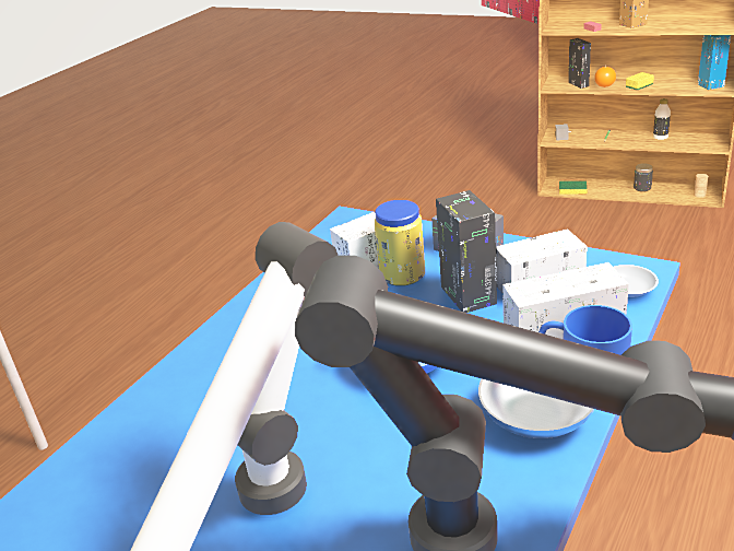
The box at (x=539, y=257) sits 128 cm from the camera.
In the real scene, the jar at (x=400, y=242) and the box at (x=539, y=257) are separated by 23 cm, point to point.
Comparing the spot at pixel (x=302, y=432) and the jar at (x=400, y=242), the smaller distance from the camera belongs to the spot at pixel (x=302, y=432).
The spot at pixel (x=547, y=330) sits 118 cm from the camera.
Comparing how far the spot at pixel (x=506, y=406) and the spot at pixel (x=426, y=516) are from the camera, the nearer is the spot at pixel (x=426, y=516).
In the real scene, the spot at pixel (x=547, y=330) and the spot at pixel (x=302, y=432) are separated by 38 cm, point to point.
